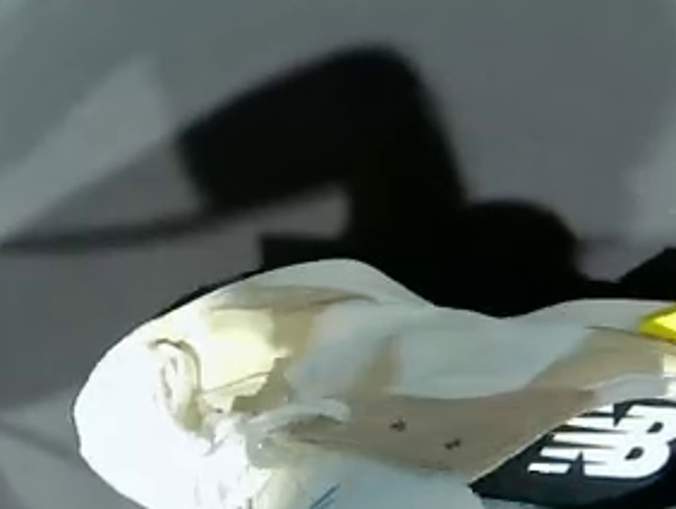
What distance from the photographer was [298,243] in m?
0.220

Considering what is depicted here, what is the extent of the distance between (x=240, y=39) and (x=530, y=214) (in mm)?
150

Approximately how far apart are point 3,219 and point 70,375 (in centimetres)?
10.9

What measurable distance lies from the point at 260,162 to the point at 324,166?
30mm

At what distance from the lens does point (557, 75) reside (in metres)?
0.189

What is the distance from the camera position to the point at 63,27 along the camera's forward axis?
250mm

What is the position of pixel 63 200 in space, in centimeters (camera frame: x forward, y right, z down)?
(25.3, -15.0, -3.6)

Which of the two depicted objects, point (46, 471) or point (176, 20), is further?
point (46, 471)

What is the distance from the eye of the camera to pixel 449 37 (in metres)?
0.200

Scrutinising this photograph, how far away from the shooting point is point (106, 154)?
0.244 meters

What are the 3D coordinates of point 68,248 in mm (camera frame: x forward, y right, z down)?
(254, -148, -9)

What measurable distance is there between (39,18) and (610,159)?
319 millimetres

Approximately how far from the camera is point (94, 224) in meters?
0.248

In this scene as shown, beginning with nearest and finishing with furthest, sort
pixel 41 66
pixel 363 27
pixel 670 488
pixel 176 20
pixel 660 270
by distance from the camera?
pixel 670 488 < pixel 660 270 < pixel 363 27 < pixel 176 20 < pixel 41 66

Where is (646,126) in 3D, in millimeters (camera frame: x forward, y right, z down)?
(180, 128, -60)

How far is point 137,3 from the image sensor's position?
0.236m

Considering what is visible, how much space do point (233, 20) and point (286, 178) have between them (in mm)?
85

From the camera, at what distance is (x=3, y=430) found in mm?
279

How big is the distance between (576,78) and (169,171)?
188 mm

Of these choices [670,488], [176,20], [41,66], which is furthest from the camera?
[41,66]

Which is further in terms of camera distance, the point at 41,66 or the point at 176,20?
the point at 41,66

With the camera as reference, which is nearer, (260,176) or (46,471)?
(260,176)

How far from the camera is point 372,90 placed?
209 mm
